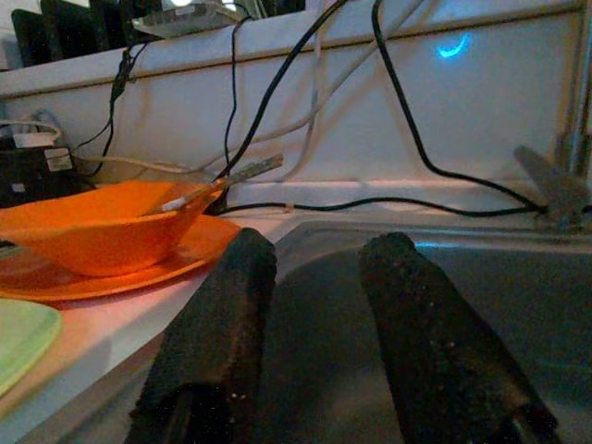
Work out how far the orange bowl seen at (102, 227) is from the camera's viewpoint. [millimetres]
=> Approximately 258 mm.
Tell me the distance between the camera and point (325, 201). [millimetres]
=> Approximately 488 mm.
Give me the direct distance from point (66, 224) to the orange bowl seen at (102, 227). [millimetres]
=> Approximately 148 mm.
Which one is more distant from the lens: point (277, 126) or point (574, 73)?
=> Point (277, 126).
At what distance from the camera does point (67, 366) appear, in millimetres?
=> Approximately 208 mm.
Can you tell if point (109, 155) is more than 320 mm away from the camera? (yes/no)
=> Yes.
What is the distance between point (67, 366) and point (277, 126), measured point to point, in millimetres?
=> Approximately 350 mm.
